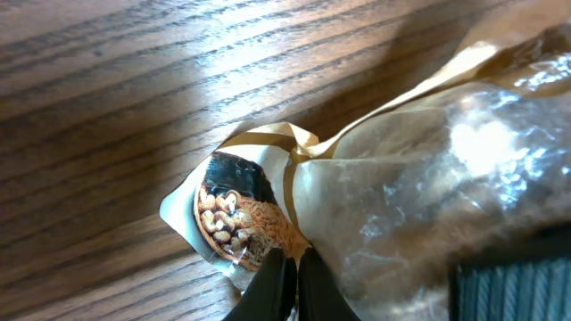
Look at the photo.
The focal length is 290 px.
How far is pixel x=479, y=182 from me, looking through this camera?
around 9.2cm

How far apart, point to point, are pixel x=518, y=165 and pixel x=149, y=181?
around 11.8cm

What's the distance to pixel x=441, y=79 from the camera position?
around 12.1cm

